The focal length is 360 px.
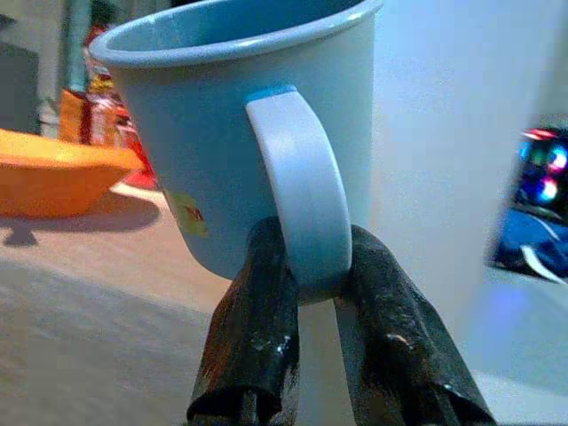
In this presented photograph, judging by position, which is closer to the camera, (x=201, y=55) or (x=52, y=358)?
(x=201, y=55)

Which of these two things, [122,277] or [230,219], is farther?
[122,277]

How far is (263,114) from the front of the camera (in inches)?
2.97

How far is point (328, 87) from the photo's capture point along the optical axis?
0.285 feet

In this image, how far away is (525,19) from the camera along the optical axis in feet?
0.509

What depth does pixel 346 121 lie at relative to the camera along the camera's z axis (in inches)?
3.87

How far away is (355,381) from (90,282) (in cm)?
20.0

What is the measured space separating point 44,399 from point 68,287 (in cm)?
9.5

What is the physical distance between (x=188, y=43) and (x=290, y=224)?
11.1cm

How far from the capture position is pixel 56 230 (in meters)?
0.278

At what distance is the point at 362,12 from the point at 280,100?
0.029 metres

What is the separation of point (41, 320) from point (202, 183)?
202mm

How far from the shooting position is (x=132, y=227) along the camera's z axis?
1.035ft

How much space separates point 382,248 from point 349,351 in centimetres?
2.2

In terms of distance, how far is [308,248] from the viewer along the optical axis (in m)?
0.071

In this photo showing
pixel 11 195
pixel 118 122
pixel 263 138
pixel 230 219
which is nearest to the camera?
pixel 263 138

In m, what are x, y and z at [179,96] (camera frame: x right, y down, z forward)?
(-0.025, -0.026, 0.084)

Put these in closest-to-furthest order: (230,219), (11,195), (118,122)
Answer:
(230,219) → (11,195) → (118,122)

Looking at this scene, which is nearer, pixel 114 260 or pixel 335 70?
pixel 335 70

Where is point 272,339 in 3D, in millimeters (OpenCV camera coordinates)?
(-2, 21, 58)

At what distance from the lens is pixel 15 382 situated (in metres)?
0.251

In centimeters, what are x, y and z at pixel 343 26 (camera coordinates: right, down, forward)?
(1.3, -4.1, 8.0)

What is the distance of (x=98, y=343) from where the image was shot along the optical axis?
0.746 ft
